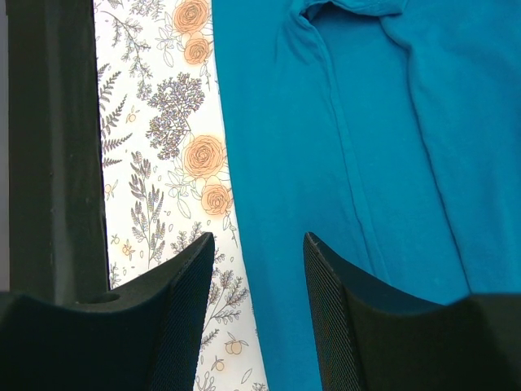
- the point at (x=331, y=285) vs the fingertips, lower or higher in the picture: Lower
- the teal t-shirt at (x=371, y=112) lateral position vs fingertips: Right by 9 cm
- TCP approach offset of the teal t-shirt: 13 cm
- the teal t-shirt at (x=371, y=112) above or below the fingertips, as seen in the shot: Above
